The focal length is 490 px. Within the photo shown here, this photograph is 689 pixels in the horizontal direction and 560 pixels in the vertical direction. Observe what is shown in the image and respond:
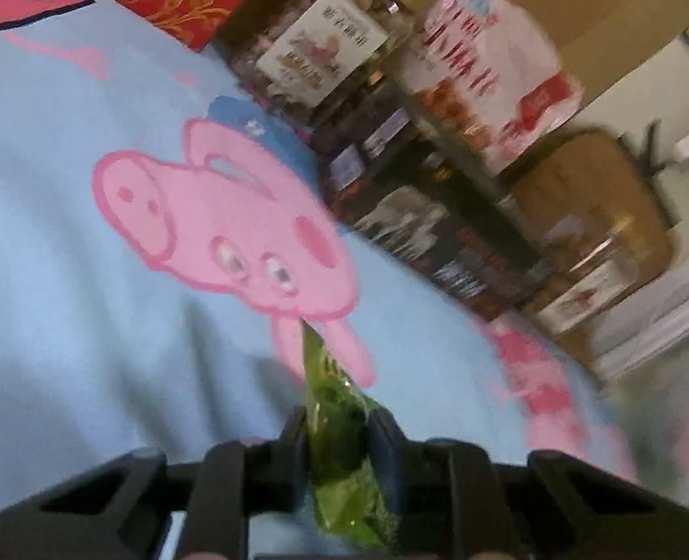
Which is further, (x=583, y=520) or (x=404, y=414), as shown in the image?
(x=404, y=414)

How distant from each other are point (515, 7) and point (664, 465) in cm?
69.4

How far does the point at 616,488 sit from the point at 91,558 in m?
0.088

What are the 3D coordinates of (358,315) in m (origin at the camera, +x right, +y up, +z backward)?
(0.008, -0.019, -0.268)

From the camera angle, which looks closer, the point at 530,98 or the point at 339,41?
the point at 339,41

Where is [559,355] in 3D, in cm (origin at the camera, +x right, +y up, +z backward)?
(27.3, -9.4, -57.2)

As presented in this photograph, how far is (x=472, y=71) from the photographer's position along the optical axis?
425 millimetres

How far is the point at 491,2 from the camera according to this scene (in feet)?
1.322

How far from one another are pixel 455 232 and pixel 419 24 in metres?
0.214

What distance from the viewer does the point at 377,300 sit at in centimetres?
29.5

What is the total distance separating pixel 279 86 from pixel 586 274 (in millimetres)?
372

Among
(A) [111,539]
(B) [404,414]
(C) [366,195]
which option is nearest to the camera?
(A) [111,539]

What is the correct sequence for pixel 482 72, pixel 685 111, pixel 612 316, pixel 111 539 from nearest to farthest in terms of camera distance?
1. pixel 111 539
2. pixel 482 72
3. pixel 685 111
4. pixel 612 316

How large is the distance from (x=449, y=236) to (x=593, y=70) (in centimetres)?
34.9

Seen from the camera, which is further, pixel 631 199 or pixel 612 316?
pixel 612 316

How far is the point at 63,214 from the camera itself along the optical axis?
0.505ft

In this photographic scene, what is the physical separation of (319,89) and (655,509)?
37.5 cm

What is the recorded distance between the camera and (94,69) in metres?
0.216

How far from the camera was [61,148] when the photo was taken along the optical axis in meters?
0.170

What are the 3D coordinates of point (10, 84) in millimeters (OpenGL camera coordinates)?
(-145, 88, -164)

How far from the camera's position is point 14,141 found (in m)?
0.151

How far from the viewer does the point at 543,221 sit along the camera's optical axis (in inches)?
24.36

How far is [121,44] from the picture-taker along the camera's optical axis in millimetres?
251
